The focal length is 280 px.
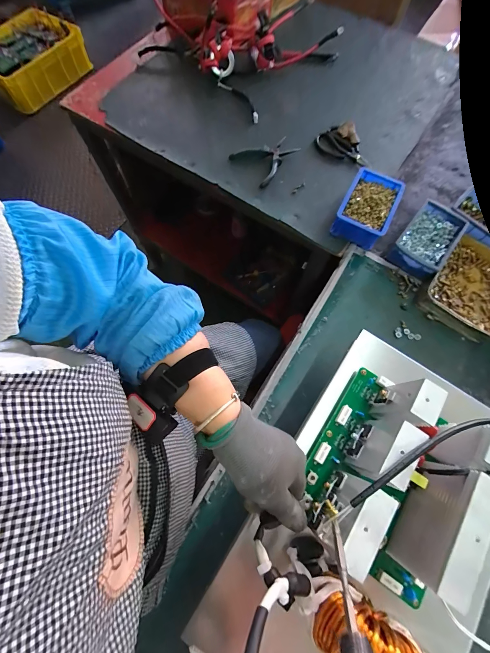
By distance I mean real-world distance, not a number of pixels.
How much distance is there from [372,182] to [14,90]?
1.923 meters

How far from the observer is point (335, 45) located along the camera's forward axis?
77.9 centimetres

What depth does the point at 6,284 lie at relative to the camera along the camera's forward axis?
0.172 m

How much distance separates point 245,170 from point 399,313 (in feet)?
1.467

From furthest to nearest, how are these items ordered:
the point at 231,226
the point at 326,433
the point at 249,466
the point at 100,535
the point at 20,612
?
the point at 231,226 > the point at 326,433 > the point at 249,466 > the point at 100,535 > the point at 20,612

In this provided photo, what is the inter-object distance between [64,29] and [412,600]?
7.923ft

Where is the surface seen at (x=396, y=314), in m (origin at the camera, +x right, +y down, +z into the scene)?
(0.287, -0.023, 0.537)

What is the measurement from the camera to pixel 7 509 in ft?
0.465

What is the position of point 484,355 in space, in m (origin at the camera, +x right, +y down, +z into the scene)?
(0.437, 0.053, 0.518)

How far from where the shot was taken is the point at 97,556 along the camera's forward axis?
186 mm

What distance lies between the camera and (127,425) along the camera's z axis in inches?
9.14

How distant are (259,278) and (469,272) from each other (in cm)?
64.2

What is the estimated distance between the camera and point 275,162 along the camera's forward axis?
0.641 meters

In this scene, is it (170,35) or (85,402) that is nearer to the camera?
(85,402)

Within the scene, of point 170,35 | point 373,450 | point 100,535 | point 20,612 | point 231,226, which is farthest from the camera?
point 231,226

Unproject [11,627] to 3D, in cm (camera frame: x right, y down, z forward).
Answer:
(-11.4, 14.8, 13.9)

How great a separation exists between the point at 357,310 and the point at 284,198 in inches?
11.51

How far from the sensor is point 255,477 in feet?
0.846

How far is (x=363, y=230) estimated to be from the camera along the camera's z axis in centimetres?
54.9

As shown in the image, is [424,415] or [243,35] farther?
[243,35]

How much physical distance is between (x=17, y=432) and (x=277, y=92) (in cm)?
89.5

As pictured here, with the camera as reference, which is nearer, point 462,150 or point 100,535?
point 100,535

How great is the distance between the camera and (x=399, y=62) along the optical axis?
80.7 cm
